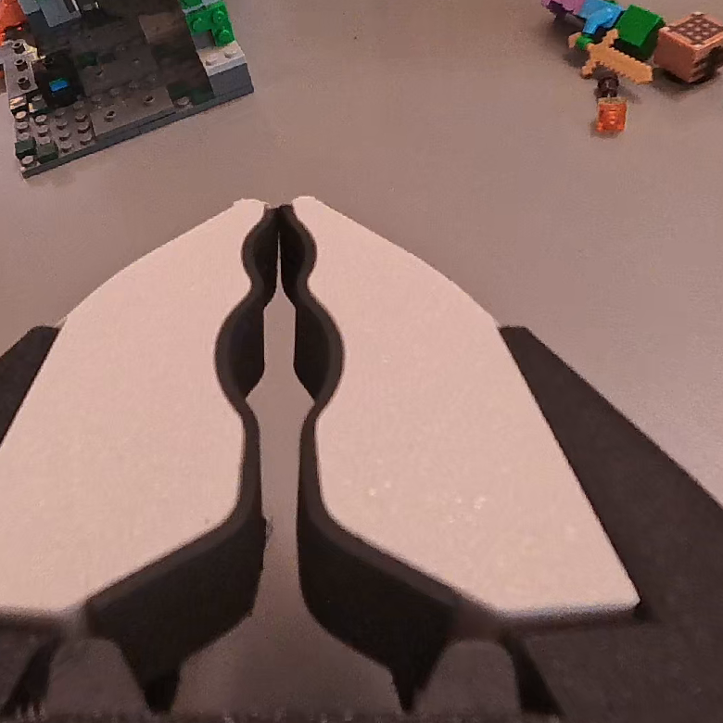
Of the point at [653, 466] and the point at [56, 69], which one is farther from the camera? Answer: The point at [56, 69].
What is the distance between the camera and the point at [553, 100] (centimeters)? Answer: About 25.6 cm.
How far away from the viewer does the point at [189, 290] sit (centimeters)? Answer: About 10.0 cm.
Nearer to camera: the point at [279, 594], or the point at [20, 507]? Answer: The point at [20, 507].
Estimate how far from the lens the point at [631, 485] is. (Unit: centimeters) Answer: About 8.1 cm.
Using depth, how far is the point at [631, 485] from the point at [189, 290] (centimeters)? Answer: About 5.8 cm.
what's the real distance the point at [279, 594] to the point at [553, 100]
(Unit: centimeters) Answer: About 18.4 cm.
